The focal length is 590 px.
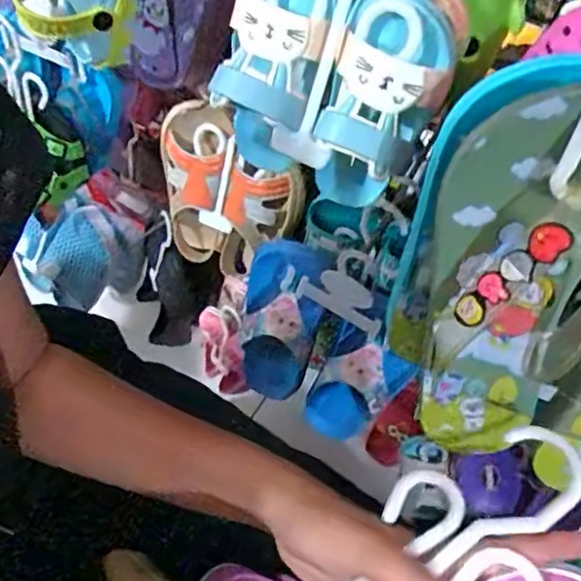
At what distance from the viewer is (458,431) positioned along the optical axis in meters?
0.34

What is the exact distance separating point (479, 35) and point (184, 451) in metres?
0.32

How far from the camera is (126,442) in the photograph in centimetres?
35.1

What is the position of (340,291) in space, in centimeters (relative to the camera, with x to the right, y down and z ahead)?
(4.3, 0.1, 50.6)

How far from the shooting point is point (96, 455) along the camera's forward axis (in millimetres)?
358

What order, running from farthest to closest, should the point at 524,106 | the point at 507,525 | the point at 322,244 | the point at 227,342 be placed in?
1. the point at 227,342
2. the point at 322,244
3. the point at 507,525
4. the point at 524,106

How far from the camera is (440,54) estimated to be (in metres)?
0.33

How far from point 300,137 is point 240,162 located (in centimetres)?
24.2

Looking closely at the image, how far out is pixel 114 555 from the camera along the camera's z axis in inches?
15.98

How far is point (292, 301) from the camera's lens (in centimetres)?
53.7

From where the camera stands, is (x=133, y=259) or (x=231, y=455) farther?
(x=133, y=259)

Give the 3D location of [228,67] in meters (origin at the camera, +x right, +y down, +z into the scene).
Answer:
(-0.037, -0.132, 0.348)

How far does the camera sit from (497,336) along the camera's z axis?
315 millimetres

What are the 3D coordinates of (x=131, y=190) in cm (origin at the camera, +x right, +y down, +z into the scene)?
(-24.5, -15.4, 90.0)

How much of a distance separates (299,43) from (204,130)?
11.25 inches

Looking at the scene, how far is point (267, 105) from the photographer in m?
0.35

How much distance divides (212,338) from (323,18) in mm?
591

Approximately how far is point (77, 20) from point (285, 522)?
334 millimetres

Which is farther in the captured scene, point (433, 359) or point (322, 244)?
point (322, 244)

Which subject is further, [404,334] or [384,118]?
[404,334]

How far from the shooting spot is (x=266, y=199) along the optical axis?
59.7 cm

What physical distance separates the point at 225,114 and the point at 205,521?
37.7 centimetres

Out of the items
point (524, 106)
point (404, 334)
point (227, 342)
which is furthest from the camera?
point (227, 342)
